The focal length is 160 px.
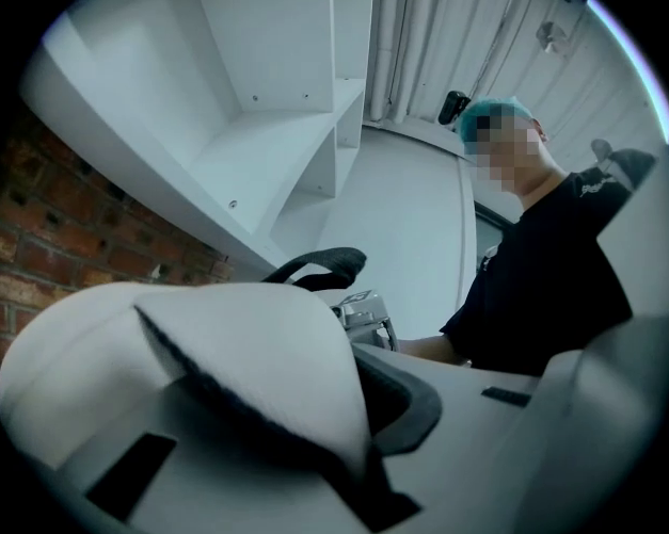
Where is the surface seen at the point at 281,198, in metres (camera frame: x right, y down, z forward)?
(-0.077, -0.098, 0.215)

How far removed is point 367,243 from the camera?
850 mm

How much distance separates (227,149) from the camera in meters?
0.230

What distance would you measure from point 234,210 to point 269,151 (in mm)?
123

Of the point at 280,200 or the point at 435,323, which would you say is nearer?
the point at 280,200

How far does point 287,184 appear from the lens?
0.716 ft

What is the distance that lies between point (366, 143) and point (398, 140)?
1.033 feet

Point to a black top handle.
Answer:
[319, 265]

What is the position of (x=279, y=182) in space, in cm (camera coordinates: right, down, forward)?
(-7.8, -11.9, 20.5)

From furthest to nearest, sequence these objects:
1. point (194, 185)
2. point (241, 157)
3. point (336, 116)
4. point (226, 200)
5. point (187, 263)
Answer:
point (187, 263) → point (336, 116) → point (241, 157) → point (226, 200) → point (194, 185)

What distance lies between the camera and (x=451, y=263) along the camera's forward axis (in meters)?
0.819

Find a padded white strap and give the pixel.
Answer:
(245, 350)

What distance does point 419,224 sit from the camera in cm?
88.8

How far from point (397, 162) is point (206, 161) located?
1.235 metres

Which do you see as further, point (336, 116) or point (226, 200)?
point (336, 116)

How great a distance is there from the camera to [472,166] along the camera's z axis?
101.3 cm

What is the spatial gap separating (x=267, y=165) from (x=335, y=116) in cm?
20.3

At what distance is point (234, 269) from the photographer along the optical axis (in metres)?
0.490

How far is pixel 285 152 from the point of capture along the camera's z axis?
222 mm
